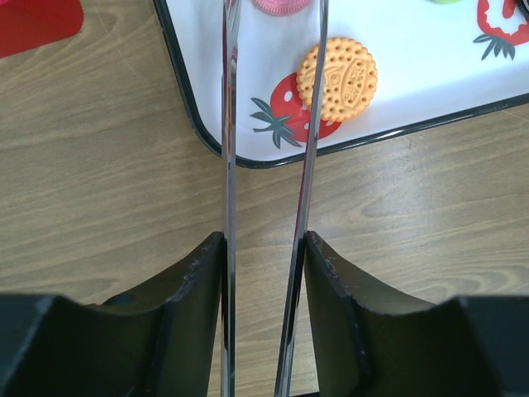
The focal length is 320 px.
If we want the gripper farther from the tray located at 397,92, do we nudge it right or left? Left
Would the orange cookie located at 338,78 come within reach after the fingertips travel 20 centimeters straight toward it? True or false? True
